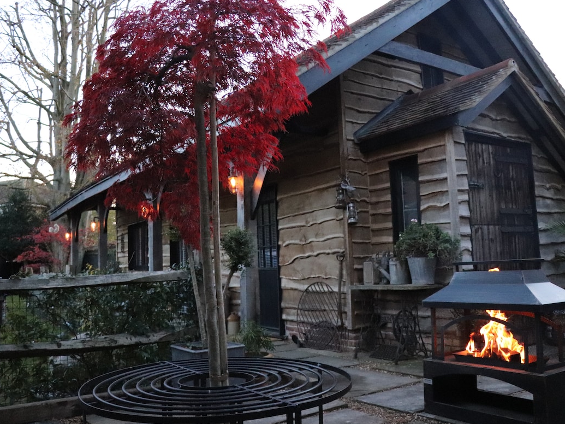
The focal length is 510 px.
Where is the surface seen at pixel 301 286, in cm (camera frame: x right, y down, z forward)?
(29, 115, 785)

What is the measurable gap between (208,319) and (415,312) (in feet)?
13.3

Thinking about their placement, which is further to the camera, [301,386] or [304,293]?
[304,293]

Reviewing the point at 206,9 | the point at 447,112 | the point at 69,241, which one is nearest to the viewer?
the point at 206,9

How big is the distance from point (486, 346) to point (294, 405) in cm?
222

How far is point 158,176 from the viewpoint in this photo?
12.7 ft

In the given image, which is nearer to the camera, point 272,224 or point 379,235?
point 379,235

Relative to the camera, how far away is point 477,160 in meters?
6.60

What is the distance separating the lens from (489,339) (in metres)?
3.73

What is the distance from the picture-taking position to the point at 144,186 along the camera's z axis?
13.0ft

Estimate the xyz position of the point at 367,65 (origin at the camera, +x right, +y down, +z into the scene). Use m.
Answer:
(1.30, -2.25, 7.84)

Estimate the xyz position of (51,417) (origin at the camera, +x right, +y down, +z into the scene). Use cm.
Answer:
(-192, 170, 421)

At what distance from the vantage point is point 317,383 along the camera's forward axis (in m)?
2.40

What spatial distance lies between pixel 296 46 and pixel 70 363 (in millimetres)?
3642

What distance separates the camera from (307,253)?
7745mm

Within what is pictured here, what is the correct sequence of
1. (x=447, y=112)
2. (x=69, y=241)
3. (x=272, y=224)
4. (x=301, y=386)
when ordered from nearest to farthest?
(x=301, y=386) < (x=447, y=112) < (x=272, y=224) < (x=69, y=241)

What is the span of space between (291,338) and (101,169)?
4.99 m

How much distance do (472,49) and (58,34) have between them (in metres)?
13.9

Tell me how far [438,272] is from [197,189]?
10.8ft

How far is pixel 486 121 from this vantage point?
6780mm

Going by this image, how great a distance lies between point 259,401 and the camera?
2217 millimetres

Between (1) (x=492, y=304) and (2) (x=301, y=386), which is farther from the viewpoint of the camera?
(1) (x=492, y=304)

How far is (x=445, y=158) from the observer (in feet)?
20.3
